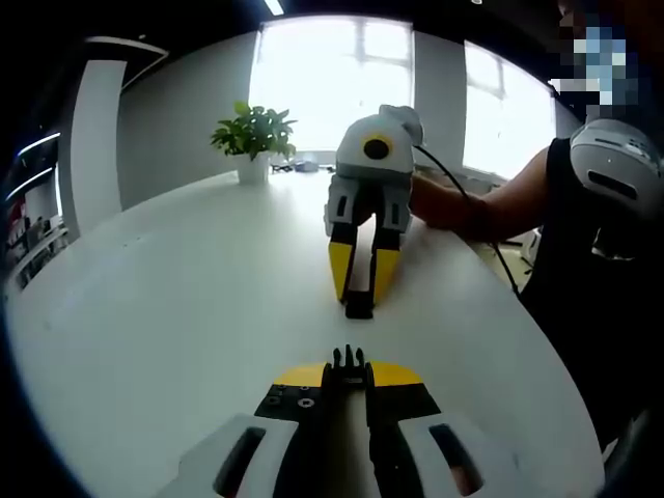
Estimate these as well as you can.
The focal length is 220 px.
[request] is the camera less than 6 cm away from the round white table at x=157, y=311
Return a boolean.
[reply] False
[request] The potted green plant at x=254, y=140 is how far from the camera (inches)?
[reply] 26.8 in.
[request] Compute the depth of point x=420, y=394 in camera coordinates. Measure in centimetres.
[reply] 7.0 cm.
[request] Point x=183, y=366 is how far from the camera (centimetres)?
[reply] 10.8 cm.
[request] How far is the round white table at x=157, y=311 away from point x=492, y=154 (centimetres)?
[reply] 279.6 cm.
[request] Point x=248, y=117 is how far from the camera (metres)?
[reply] 0.674 m.
